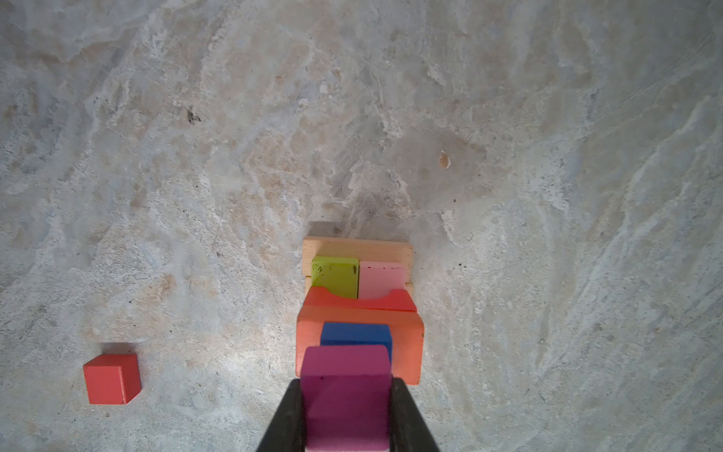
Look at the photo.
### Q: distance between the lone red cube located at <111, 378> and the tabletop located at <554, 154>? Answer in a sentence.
The tabletop located at <554, 154> lies at a distance from the lone red cube located at <111, 378> of about 13.9 inches.

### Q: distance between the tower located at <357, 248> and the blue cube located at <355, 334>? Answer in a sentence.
The blue cube located at <355, 334> lies at a distance from the tower located at <357, 248> of about 2.9 inches.

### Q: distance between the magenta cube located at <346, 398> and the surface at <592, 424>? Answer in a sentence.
The surface at <592, 424> lies at a distance from the magenta cube located at <346, 398> of about 9.8 inches.

